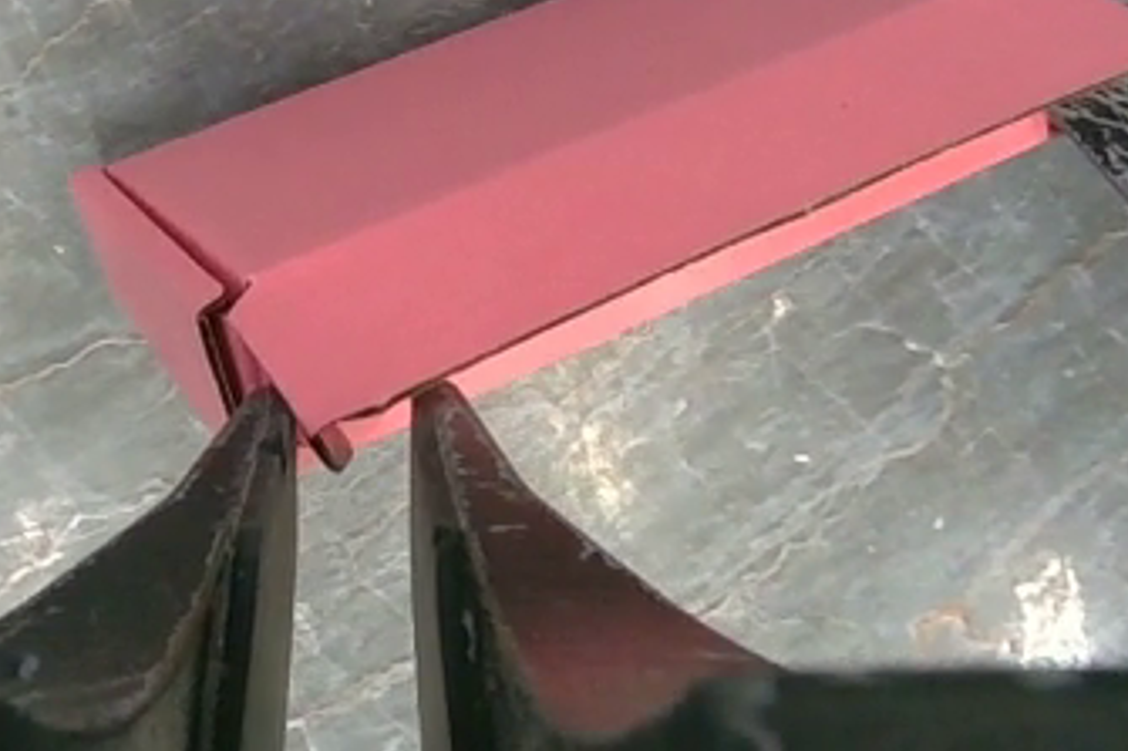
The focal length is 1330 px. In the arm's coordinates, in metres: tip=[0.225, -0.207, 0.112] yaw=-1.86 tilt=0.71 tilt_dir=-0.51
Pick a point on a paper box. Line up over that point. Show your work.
Paper box: pixel (496, 197)
Spot straight below the gripper: (350, 421)
Offset right in the image ~ 0.023 m
Offset up in the image ~ 0.022 m
Image right, in the arm's axes = (cos(yaw), sin(yaw)) = (cos(-1.86), sin(-1.86)) = (-0.285, -0.958)
Image up, in the arm's axes = (-sin(yaw), cos(yaw)) = (0.958, -0.285)
Move = offset right * image right + offset up * image up = 0.023 * (-0.285, -0.958) + 0.022 * (0.958, -0.285) = (0.015, -0.028) m
New position = tip + move = (0.225, -0.207) + (0.015, -0.028) = (0.240, -0.235) m
Distance to move = sqrt(0.015**2 + (-0.028)**2) = 0.032 m
Lined up before the move (within 0.02 m)? 0.032 >= 0.02, so no
